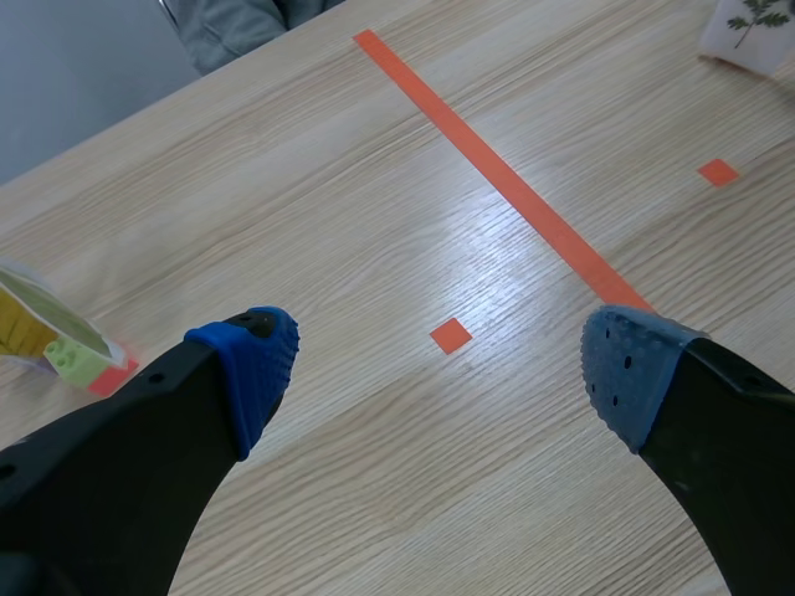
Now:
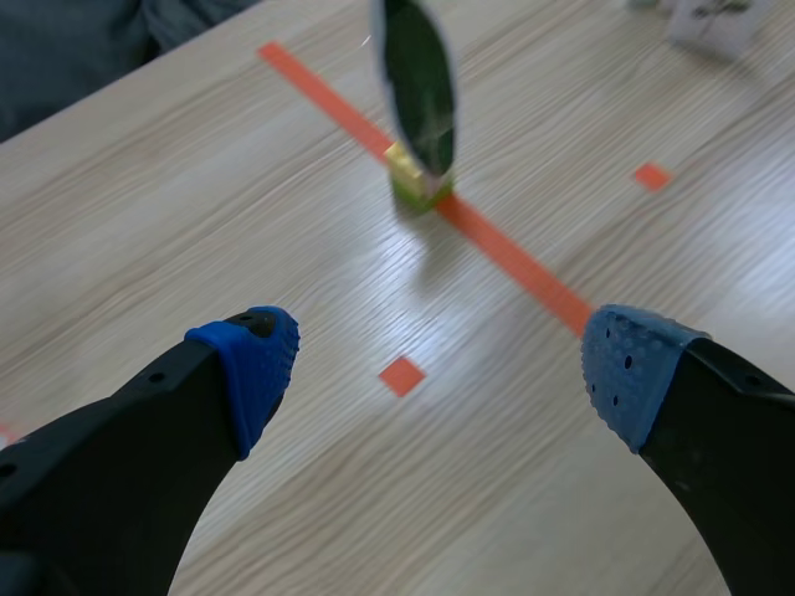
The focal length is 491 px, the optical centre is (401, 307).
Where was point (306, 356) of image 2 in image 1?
[368, 311]
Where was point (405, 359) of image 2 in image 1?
[455, 322]
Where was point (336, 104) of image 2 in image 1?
[419, 90]
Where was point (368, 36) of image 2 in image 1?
[454, 27]
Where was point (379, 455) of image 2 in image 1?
[423, 401]
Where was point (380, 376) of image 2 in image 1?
[431, 334]
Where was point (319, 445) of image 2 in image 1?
[372, 386]
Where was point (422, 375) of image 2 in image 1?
[469, 337]
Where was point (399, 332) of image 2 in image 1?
[453, 297]
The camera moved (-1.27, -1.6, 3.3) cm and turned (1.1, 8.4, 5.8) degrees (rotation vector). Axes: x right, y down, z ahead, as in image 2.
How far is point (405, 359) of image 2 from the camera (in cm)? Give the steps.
Match in image 1: (455, 322)
Lens distortion: small
Without the rotation = (455, 322) rotated by (-1.1, -8.4, -5.8) degrees = (385, 329)
Parallax in y = 329 - 359 = -30 px
Pixels from centre = 329 - 307 = 22 px
Depth = (focal length * move down - pixels from centre * move ahead) / parallax = (491 * (-1.6) - 22 * 3.3) / (-30) = (-785.6 - 72.6) / (-30) = -858.2 / (-30) = 28.6 cm
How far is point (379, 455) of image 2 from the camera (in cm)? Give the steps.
Match in image 1: (423, 401)
Lens distortion: small
Without the rotation = (423, 401) rotated by (-1.1, -8.4, -5.8) degrees = (361, 412)
Parallax in y = 412 - 455 = -43 px
Pixels from centre = 412 - 307 = 105 px
Depth = (focal length * move down - pixels from centre * move ahead) / parallax = (491 * (-1.6) - 105 * 3.3) / (-43) = (-785.6 - 346.5) / (-43) = -1132.1 / (-43) = 26.3 cm
